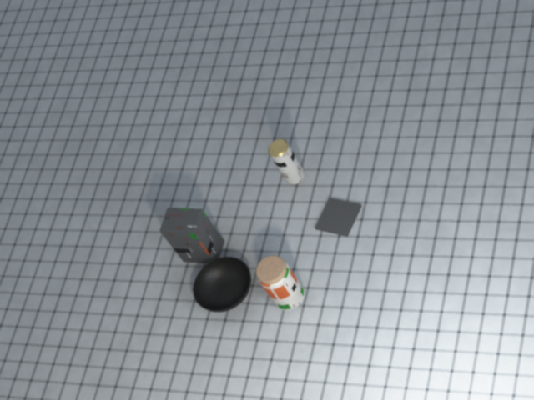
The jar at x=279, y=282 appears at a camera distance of 3.20 meters.
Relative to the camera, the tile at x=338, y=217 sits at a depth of 3.38 meters.
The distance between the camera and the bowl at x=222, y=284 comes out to 3.40 meters.
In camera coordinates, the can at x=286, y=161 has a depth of 3.41 meters.
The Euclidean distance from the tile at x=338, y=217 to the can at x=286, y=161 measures 0.19 meters.
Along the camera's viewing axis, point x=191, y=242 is 3.38 meters out.
